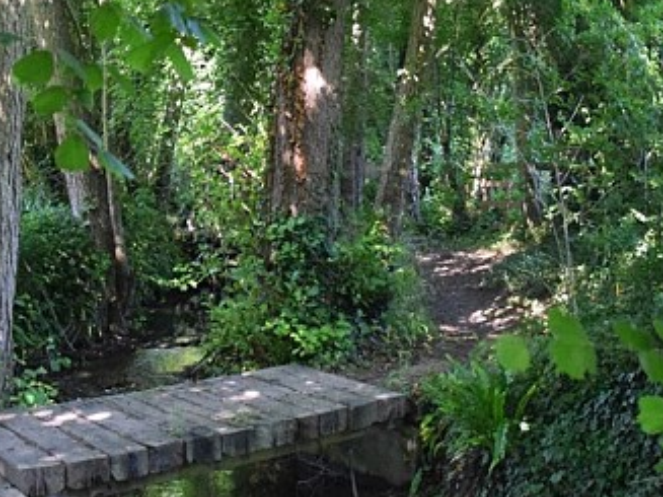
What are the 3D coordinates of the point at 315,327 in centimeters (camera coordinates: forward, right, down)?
(976, -15, 72)

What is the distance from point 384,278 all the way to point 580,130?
8.80ft

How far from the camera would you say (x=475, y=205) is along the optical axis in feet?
59.6

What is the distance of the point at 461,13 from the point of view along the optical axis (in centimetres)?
1198

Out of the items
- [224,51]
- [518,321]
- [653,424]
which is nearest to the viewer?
[653,424]

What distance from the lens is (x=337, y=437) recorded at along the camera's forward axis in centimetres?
785

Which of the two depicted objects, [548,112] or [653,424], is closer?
[653,424]

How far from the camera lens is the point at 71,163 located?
2.14 meters

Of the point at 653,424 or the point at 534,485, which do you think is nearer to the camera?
the point at 653,424

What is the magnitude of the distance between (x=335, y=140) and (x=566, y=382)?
169 inches

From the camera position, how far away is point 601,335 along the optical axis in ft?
23.2

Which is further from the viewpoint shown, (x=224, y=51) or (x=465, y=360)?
(x=224, y=51)

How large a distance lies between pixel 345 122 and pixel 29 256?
4907 mm

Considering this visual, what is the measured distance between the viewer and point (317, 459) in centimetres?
920

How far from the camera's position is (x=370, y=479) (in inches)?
342

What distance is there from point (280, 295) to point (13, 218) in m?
2.66

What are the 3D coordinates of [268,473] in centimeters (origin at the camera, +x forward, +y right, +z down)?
(936, -55, 197)

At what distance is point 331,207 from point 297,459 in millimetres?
2538

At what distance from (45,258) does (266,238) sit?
12.2 ft

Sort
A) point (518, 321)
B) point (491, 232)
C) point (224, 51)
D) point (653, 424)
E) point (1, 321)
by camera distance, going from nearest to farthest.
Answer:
point (653, 424)
point (1, 321)
point (518, 321)
point (224, 51)
point (491, 232)

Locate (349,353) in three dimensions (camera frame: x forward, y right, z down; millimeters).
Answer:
(9594, 161, 940)

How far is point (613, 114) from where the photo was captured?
796cm

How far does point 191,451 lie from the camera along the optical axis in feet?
23.2
